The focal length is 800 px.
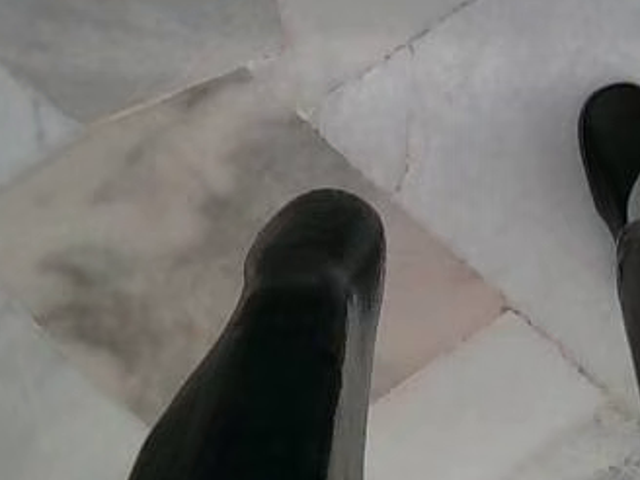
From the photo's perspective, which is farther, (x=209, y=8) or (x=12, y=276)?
(x=12, y=276)

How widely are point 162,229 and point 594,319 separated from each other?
0.359 m

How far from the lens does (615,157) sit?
0.546 metres

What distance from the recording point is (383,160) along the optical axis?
0.630m

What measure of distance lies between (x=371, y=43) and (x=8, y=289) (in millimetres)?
381

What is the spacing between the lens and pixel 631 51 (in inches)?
22.20

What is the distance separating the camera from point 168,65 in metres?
0.655

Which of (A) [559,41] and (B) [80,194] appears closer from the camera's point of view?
(A) [559,41]

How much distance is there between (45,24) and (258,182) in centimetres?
21.5

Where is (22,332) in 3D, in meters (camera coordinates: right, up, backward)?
(-0.255, -0.079, -0.741)

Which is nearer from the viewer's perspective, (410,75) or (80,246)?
(410,75)

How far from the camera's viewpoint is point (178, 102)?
0.659 metres

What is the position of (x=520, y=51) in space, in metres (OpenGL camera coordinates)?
(0.151, 0.144, -0.585)

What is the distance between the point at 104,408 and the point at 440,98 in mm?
399

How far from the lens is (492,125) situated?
60.1cm

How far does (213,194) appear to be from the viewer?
668 millimetres

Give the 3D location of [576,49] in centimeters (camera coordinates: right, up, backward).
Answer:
(19.2, 14.4, -57.4)

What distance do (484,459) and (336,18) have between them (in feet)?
1.238

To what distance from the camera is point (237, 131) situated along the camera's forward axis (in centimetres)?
65.2

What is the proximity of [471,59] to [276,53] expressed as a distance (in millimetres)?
154

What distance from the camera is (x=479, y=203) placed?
0.615 metres
